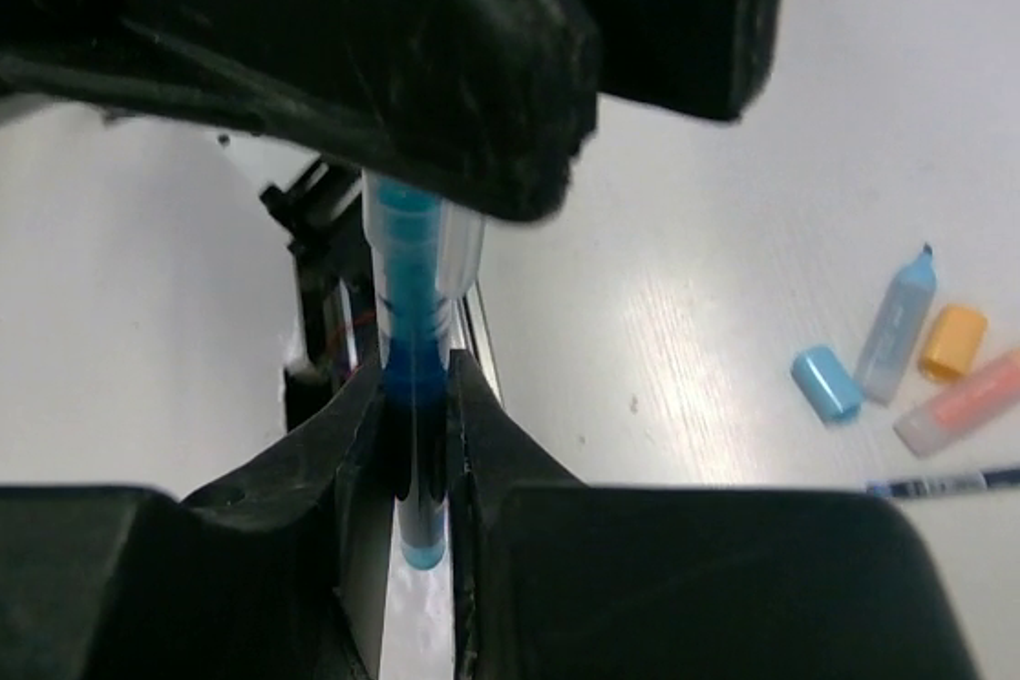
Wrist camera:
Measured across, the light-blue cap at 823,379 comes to 2.6 cm.
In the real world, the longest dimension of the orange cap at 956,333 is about 4.6 cm.
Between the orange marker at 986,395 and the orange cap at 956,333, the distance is 3.7 cm.
